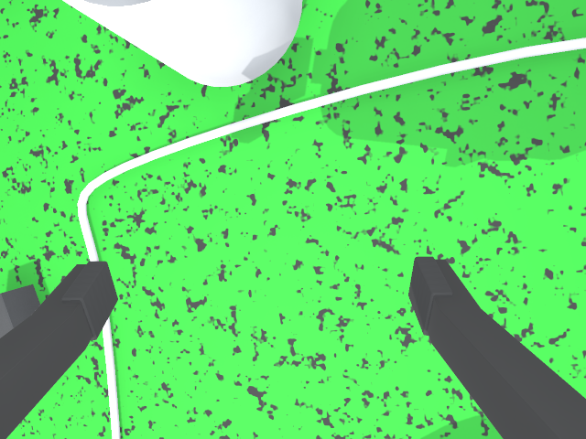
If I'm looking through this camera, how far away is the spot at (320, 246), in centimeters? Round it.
About 21 cm

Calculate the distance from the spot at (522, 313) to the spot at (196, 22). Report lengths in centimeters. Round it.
About 19 cm

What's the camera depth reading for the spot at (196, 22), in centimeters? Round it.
About 14 cm

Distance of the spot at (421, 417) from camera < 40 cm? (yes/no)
Yes

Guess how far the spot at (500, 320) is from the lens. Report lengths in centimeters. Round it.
About 20 cm

